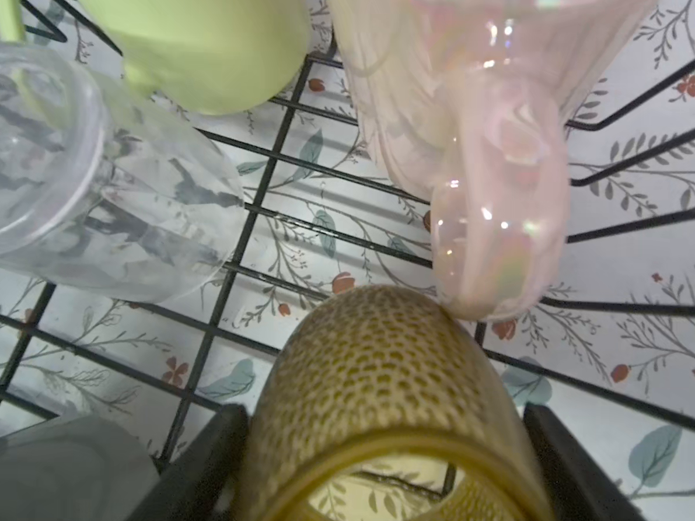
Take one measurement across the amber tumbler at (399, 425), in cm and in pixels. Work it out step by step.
True span ≈ 5.2 cm
Opposite edges: (251, 425), (521, 425)
Span in the image = 521 − 251 = 270 px
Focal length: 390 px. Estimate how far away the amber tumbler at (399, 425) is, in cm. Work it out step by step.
Depth = focal length × true span ÷ span in the image = 390 × 5.2 ÷ 270 = 7.5 cm
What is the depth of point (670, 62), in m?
0.210
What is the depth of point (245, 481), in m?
0.070
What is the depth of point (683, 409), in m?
0.170
